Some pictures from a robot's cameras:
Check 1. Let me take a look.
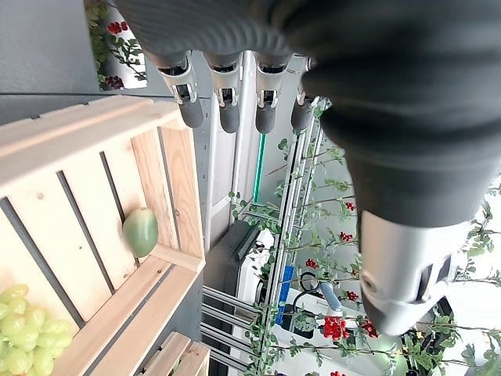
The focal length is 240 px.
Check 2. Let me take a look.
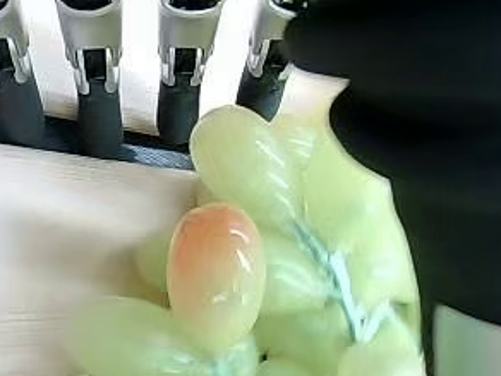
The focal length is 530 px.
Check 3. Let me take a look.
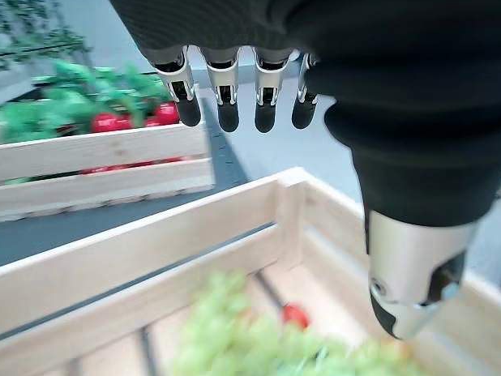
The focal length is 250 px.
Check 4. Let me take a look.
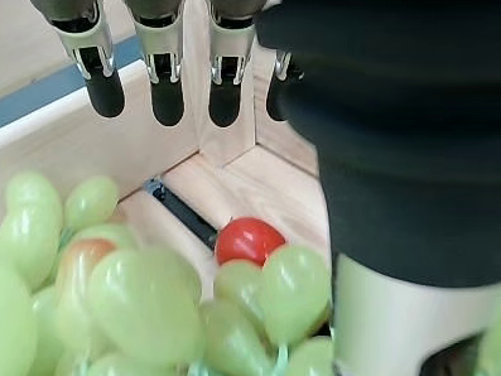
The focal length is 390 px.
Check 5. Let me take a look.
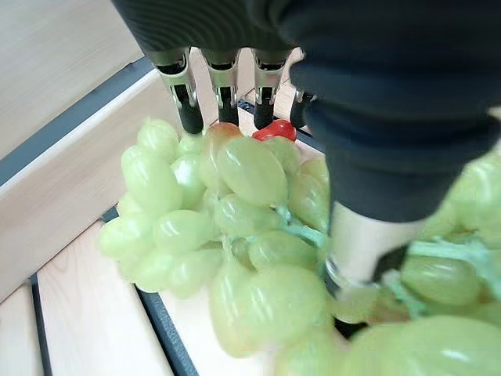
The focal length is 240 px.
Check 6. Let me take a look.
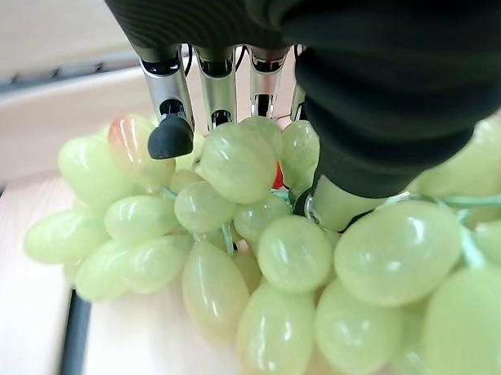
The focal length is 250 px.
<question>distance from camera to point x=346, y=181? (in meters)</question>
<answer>0.074</answer>
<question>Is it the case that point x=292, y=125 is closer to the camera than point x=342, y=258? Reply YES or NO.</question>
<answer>NO</answer>
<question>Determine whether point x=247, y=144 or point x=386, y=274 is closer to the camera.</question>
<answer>point x=386, y=274</answer>
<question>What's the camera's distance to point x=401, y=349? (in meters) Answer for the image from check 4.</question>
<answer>0.064</answer>
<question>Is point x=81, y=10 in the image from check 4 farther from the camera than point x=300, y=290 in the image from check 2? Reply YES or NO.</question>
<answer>NO</answer>
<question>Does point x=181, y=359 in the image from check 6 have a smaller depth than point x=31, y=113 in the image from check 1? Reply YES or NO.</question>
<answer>YES</answer>
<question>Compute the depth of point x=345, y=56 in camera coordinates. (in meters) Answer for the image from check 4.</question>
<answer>0.052</answer>
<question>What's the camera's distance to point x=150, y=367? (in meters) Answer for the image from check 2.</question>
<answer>0.124</answer>
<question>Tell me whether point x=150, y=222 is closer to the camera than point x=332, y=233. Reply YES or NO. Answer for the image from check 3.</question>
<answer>YES</answer>
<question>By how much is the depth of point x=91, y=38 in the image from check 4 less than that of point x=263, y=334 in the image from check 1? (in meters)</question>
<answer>0.915</answer>
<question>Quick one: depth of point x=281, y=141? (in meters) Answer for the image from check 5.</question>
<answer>0.142</answer>
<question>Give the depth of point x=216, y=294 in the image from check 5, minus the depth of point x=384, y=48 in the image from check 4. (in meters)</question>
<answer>0.056</answer>
